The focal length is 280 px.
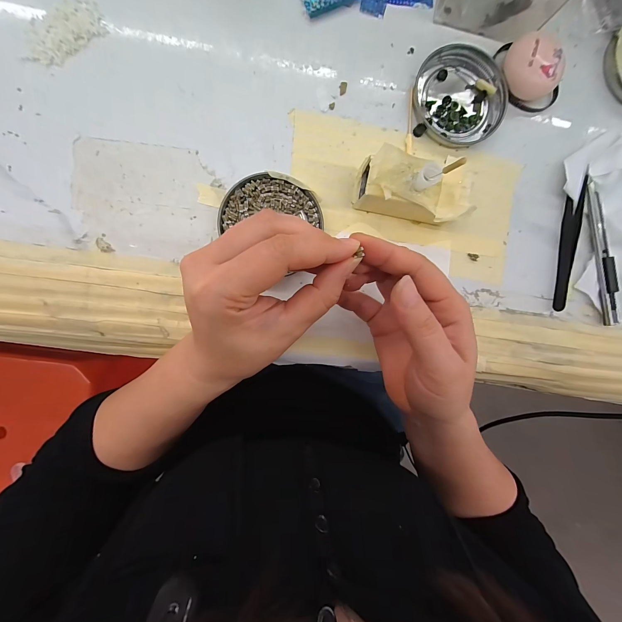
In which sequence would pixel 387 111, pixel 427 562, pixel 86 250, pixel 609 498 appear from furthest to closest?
pixel 609 498
pixel 387 111
pixel 86 250
pixel 427 562

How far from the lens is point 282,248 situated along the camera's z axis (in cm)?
13.1

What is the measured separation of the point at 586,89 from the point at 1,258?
0.503 metres

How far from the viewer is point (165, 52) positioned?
0.219m

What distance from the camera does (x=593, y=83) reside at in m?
0.254

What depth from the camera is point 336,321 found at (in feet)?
0.773

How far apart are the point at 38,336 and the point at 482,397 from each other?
5.045 ft

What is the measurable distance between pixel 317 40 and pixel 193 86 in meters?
0.107

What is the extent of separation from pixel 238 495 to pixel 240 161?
0.241 m

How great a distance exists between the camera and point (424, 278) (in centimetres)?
16.9

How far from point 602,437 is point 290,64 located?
1711 mm

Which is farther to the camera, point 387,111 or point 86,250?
point 387,111

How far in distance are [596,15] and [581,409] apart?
1290mm

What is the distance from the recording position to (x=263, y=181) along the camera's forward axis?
0.728 ft

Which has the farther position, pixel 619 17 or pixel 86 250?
pixel 619 17

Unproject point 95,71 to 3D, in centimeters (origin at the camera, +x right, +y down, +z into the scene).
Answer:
(-16.3, -18.1, 21.5)

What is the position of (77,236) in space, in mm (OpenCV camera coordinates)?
(-177, -57, 216)

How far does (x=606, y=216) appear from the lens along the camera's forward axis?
0.836 feet

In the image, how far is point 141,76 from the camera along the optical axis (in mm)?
217

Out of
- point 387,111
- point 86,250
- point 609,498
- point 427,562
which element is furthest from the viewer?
point 609,498

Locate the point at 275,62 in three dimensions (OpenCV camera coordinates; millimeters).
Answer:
(-28, -199, 227)

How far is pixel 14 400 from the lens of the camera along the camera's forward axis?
0.487 meters

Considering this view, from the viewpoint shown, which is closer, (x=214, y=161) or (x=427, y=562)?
(x=427, y=562)
